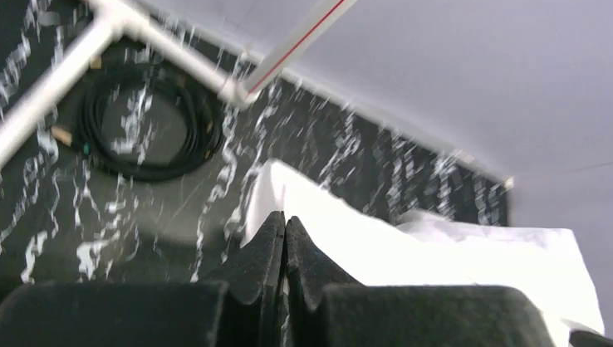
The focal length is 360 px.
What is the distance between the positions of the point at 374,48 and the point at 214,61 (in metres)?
0.248

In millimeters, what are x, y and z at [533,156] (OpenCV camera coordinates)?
(499, -37, 806)

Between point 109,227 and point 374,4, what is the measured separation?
17.55 inches

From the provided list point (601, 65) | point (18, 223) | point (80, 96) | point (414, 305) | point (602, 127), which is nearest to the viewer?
point (414, 305)

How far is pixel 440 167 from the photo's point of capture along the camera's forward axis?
0.779 metres

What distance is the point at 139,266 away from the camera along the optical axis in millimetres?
420

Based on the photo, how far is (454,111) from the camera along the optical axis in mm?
693

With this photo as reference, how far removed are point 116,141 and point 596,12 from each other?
2.041 feet

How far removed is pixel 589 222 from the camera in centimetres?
77.6

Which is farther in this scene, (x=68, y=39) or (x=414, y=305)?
(x=68, y=39)

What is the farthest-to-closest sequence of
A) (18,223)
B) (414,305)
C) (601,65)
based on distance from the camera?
1. (601,65)
2. (18,223)
3. (414,305)

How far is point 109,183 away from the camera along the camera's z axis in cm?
42.3

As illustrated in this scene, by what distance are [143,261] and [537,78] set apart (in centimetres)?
64.1

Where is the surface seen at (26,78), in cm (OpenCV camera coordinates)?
(-32.5, -11.1, 40.0)

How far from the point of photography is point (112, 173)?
0.427m

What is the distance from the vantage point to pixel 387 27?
52.7 cm

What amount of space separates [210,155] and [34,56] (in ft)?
0.780

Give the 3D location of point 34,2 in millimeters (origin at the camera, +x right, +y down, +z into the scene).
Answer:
(-332, -210, 421)

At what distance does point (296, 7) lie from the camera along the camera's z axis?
51.1cm

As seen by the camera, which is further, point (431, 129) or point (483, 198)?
point (483, 198)

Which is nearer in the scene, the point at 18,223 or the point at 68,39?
the point at 18,223

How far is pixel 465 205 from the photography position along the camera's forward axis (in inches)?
31.43

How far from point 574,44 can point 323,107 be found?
36.9 cm
